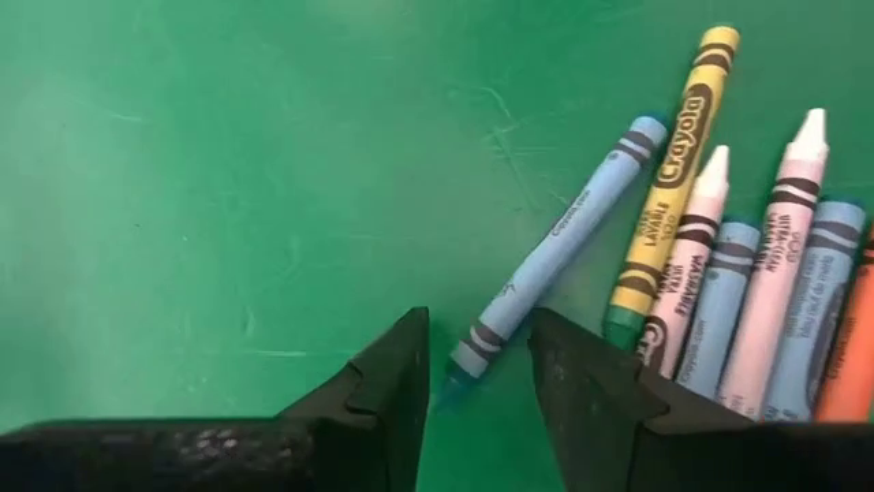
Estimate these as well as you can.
Question: If this photo is mirrored horizontally, which side of the yellow-green crayon near (635, 291) will the blue crayon near (839, 217) be on, left or right?
Answer: left

Question: Suppose the blue crayon near (839, 217) were carried across to the other side of the gripper. Would the gripper then be to the right of it, as the camera sees it?
Answer: yes

Question: After img = np.fliplr(img), which side of the orange crayon near (848, 383) is the yellow-green crayon near (635, 291) on, left or right?
Answer: right

Question: Could a small rightward step, from the camera's view, help line the gripper up with the orange crayon near (848, 383)?
Answer: yes

